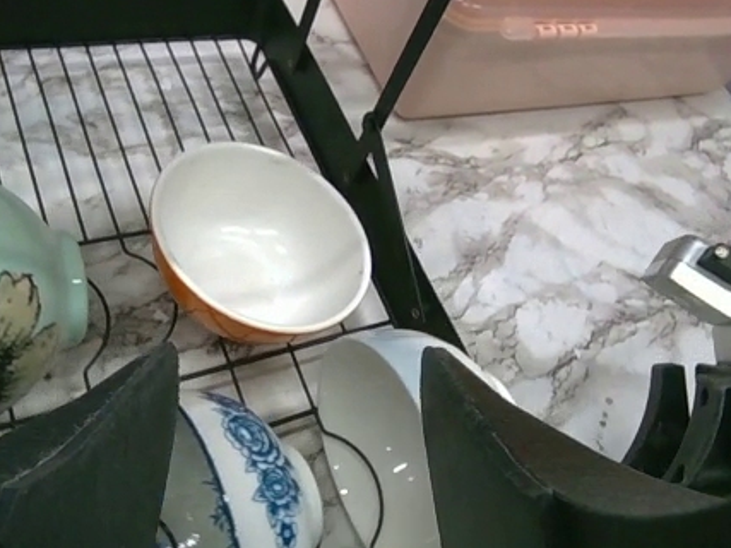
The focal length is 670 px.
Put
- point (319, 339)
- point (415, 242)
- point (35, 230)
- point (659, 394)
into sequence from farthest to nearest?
point (415, 242)
point (319, 339)
point (659, 394)
point (35, 230)

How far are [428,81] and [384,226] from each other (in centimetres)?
13.6

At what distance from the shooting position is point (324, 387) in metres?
0.359

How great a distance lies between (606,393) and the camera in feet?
1.515

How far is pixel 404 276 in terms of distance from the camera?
1.343 ft

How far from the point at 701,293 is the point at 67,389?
0.997 feet

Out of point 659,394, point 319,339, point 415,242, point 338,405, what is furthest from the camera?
point 415,242

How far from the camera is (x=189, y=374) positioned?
36.3 cm

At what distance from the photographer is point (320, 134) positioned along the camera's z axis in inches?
17.80

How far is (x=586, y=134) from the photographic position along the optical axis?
606 millimetres

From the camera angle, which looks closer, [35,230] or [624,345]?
[35,230]

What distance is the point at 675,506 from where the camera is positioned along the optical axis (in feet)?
0.217

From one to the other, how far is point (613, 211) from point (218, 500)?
0.451 m

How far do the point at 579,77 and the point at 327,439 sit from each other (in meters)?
0.373

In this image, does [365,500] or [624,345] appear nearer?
[365,500]

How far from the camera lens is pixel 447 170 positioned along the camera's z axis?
52.0 cm

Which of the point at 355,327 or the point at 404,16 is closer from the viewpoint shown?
the point at 355,327

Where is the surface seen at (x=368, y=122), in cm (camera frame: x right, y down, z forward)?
(0.2, -8.8, 39.1)

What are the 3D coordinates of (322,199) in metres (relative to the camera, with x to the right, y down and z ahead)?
(-0.024, -0.042, 0.377)

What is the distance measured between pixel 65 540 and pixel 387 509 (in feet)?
0.945

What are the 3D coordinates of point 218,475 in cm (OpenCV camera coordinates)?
(-4.8, 6.5, 21.4)

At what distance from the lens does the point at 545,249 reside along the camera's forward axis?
20.21 inches

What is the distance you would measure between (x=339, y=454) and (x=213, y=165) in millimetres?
171
